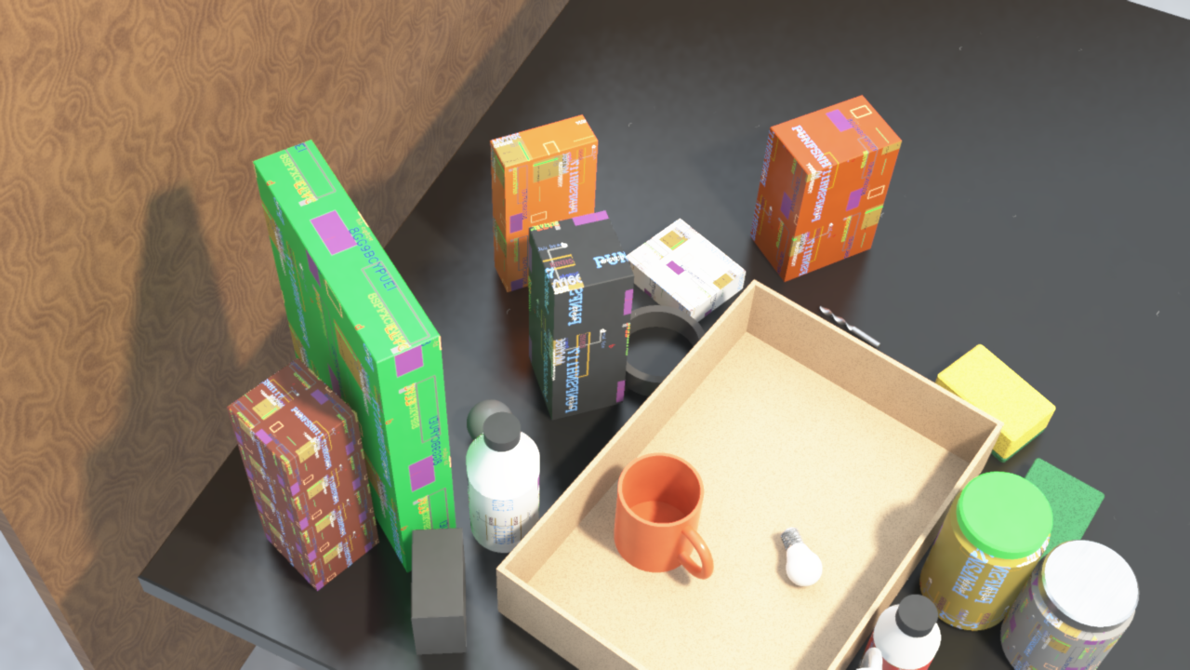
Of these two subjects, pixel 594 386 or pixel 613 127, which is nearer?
pixel 594 386

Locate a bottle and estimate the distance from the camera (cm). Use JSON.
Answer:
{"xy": [502, 484], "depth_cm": 115.0}

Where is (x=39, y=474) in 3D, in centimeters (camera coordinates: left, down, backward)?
(48.1, 12.0, -124.0)

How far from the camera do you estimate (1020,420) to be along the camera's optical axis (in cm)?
129.2

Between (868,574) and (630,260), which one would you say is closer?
(868,574)

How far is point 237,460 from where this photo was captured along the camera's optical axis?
4.208 ft

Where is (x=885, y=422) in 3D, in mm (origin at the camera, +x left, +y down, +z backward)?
(-270, 82, -1328)

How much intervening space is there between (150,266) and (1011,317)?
0.821m

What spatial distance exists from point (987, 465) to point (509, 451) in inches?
18.07

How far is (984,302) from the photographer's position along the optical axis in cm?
142.3

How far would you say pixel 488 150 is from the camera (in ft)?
5.003

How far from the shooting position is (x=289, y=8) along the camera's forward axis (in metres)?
1.341

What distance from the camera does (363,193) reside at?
1.641 metres

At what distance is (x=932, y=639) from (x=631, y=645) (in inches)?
9.68

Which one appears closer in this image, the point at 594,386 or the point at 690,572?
the point at 690,572

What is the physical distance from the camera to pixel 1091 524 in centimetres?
127.4

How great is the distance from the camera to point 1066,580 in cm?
110.6

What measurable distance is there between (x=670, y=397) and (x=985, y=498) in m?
0.297
